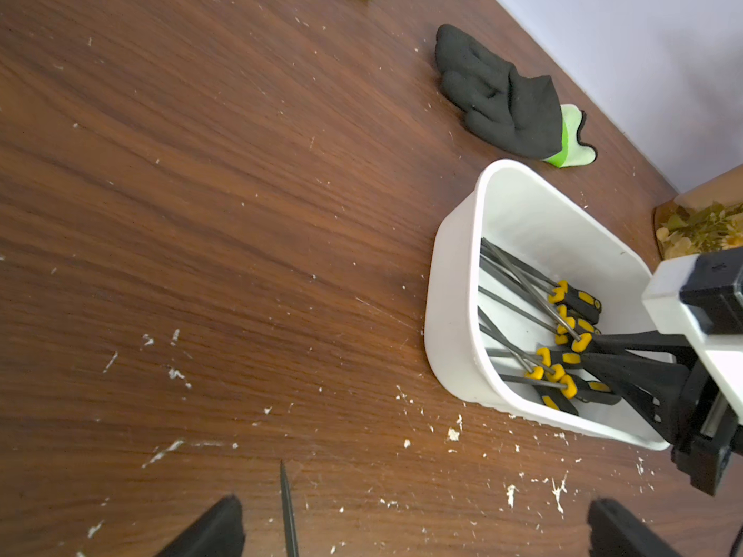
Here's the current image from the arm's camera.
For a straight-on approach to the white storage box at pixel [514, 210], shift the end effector 8 centimetres to the right and 2 centimetres up.
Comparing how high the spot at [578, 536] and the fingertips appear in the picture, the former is lower.
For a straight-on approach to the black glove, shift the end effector 10 centimetres to the right and 9 centimetres up.
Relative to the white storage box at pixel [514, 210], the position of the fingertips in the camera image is lower.
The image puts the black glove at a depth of 37 centimetres.
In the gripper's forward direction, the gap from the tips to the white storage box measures 23 centimetres.
